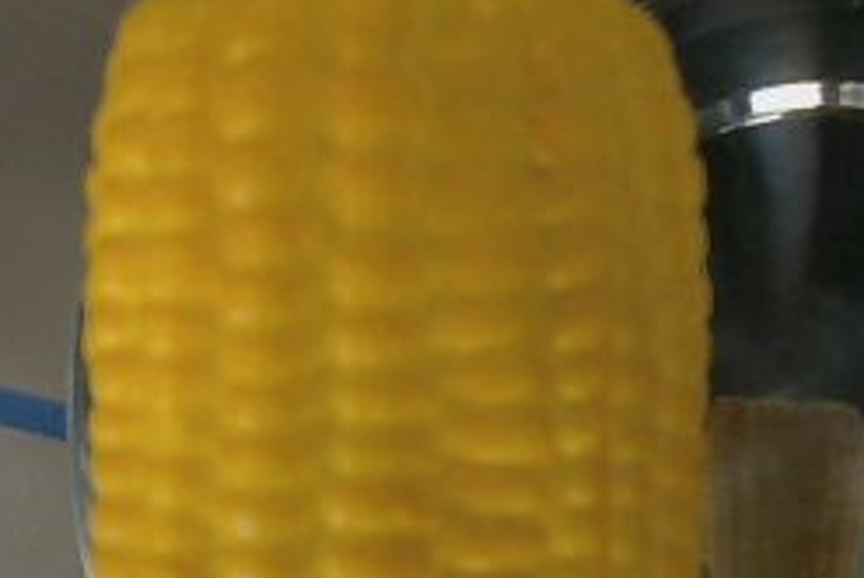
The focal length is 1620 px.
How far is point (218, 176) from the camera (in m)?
0.126
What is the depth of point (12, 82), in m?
0.458
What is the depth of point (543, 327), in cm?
12.5
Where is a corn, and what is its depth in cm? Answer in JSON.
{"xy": [397, 289], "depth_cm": 12.3}
